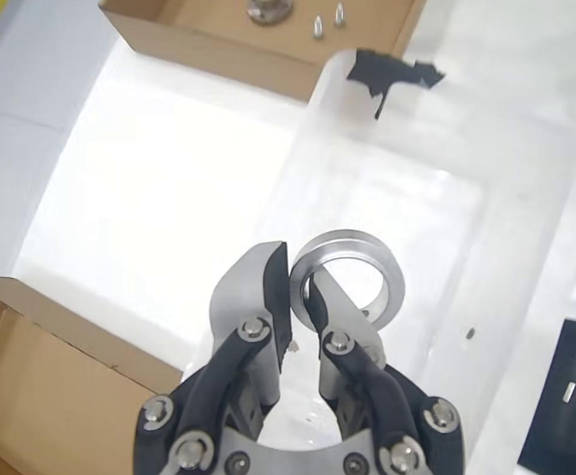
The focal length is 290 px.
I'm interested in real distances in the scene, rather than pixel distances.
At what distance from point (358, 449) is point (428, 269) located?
259mm

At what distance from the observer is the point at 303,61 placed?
279mm

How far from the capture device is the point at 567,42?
1.048 feet

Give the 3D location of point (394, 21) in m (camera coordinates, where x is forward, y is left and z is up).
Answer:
(0.341, -0.123, 0.249)

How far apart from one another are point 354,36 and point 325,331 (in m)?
0.366

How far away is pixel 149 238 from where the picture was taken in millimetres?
320

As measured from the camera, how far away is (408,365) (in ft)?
0.871

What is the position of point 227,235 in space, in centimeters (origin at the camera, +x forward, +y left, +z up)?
(31.2, 6.6, 0.2)

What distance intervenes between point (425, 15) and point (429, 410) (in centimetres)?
42.4

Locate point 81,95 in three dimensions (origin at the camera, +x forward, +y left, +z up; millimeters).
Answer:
(1070, 777, 535)

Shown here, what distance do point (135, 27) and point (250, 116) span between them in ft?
0.526

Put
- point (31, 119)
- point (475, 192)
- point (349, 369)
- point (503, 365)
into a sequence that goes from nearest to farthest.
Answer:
1. point (349, 369)
2. point (503, 365)
3. point (475, 192)
4. point (31, 119)

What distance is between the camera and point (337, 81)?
260 mm

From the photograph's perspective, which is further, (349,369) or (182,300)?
(182,300)

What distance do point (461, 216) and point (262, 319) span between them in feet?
0.908

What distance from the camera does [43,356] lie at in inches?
11.73

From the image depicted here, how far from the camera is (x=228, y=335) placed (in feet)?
0.303

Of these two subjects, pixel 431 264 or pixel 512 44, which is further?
pixel 512 44

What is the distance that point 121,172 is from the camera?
340mm

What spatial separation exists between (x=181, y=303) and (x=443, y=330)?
0.891 ft

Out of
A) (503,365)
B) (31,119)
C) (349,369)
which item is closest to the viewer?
(349,369)

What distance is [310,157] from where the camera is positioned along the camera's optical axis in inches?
12.52
